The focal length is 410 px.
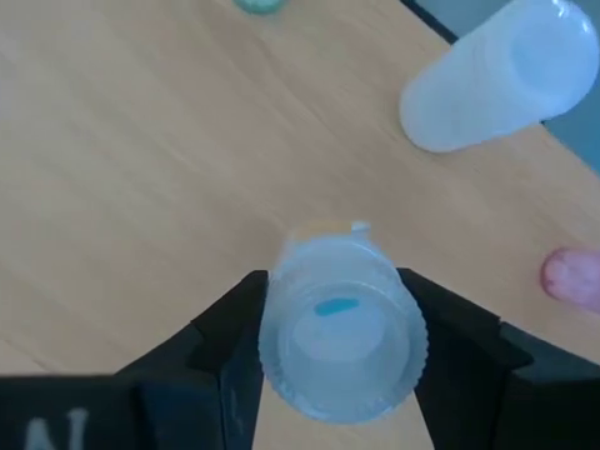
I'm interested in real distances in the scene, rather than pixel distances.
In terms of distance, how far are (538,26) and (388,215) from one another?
80 mm

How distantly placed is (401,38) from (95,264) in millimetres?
145

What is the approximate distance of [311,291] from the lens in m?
0.076

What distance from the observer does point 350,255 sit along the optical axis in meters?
0.085

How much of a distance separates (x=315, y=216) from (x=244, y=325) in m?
0.086

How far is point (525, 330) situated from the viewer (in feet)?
0.562

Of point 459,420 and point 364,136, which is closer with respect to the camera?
point 459,420

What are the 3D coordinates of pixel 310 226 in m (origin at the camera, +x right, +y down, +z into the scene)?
(0.004, 0.001, 0.158)

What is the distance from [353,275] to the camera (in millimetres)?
78

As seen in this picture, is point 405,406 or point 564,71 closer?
point 564,71

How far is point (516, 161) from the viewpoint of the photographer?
6.57 inches

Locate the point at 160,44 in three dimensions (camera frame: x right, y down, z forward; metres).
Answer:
(-0.052, -0.067, 0.148)

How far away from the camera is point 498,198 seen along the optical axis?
0.547ft

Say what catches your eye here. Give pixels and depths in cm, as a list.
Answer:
- small translucent medicine bottle [343, 338]: 7.9 cm
- cap [265, 328]: 7.9 cm

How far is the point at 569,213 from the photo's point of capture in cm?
17.1

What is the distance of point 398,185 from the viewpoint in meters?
0.161

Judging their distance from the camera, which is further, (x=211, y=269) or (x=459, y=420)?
(x=211, y=269)

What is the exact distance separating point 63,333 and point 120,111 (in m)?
0.084
